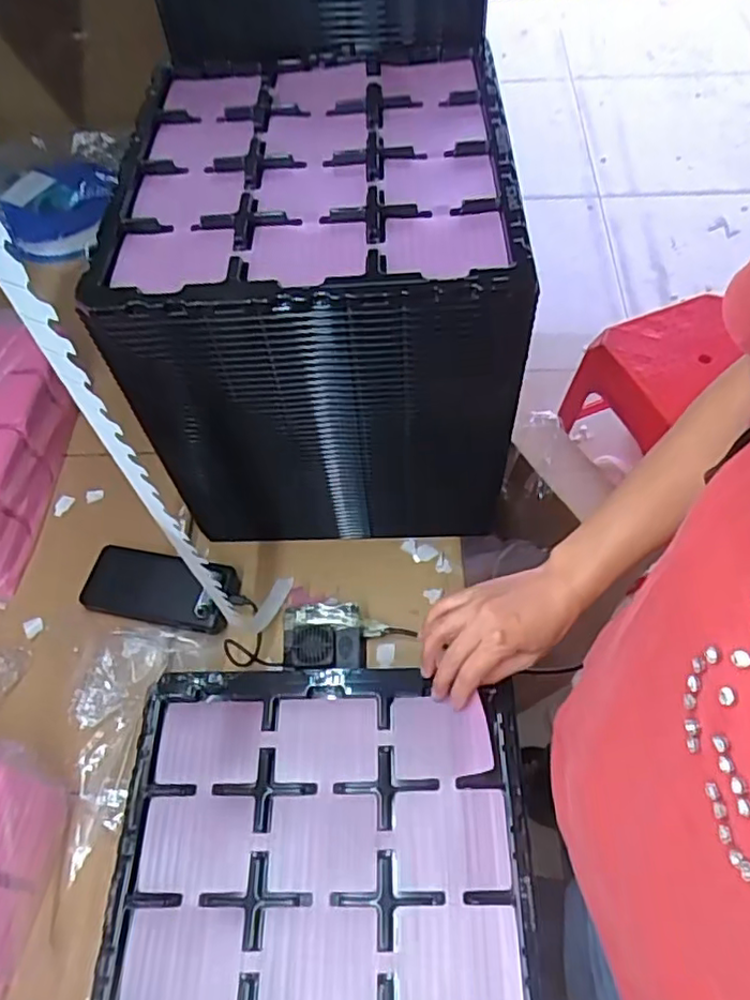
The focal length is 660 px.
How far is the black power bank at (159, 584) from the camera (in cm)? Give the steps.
Opposite edges: (92, 567), (239, 594)
Physical size: about 16.1 cm
Apparent size = sqrt((239 - 92)^2 + (594 - 567)^2) = 149 px
Depth = focal length * physical size / apparent size = 660 * 16.1 / 149 = 71.3 cm
